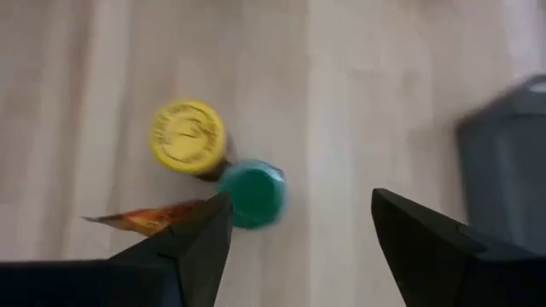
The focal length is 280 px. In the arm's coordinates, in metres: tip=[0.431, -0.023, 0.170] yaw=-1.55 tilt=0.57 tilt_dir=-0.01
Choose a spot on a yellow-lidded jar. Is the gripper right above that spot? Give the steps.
Yellow-lidded jar: pixel (188, 130)
Spot straight below the gripper: (288, 206)
Offset right in the image ≈ -0.064 m
Offset up in the image ≈ 0.047 m
Image right, in the arm's axes = (cos(yaw), sin(yaw)) = (cos(-1.55), sin(-1.55)) = (0.021, -1.000)
Image up, in the arm's axes = (-sin(yaw), cos(yaw)) = (1.000, 0.021)
Move = offset right * image right + offset up * image up = -0.064 * (0.021, -1.000) + 0.047 * (1.000, 0.021) = (0.046, 0.065) m
Target = tip + move = (0.431, -0.023) + (0.046, 0.065) = (0.477, 0.042) m
Distance to move = sqrt(0.046^2 + 0.065^2) = 0.080 m
Lined up (within 0.02 m)? 0.080 >= 0.02, so no
